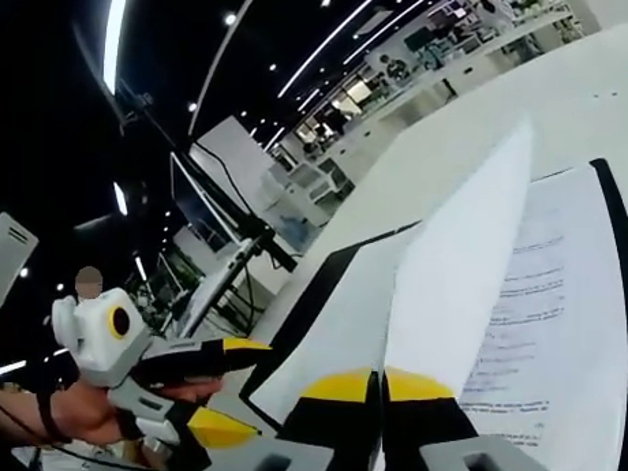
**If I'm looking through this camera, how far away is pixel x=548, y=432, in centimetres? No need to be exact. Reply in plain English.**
Pixel x=548, y=432 sits 8 cm from the camera.

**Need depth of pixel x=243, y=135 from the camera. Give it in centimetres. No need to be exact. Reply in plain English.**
The depth of pixel x=243, y=135 is 482 cm.

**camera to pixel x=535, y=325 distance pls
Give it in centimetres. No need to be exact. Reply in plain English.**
Pixel x=535, y=325 has a depth from the camera of 13 cm.

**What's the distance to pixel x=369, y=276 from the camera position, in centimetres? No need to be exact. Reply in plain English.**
Looking through the camera, pixel x=369, y=276 is about 37 cm away.

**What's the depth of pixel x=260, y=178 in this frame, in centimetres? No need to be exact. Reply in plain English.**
The distance from the camera to pixel x=260, y=178 comes out to 458 cm.

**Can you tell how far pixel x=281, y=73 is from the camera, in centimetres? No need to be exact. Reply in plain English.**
Pixel x=281, y=73 has a depth from the camera of 480 cm.

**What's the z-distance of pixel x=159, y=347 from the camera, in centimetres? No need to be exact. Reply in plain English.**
As far as I can tell, pixel x=159, y=347 is 24 cm from the camera.

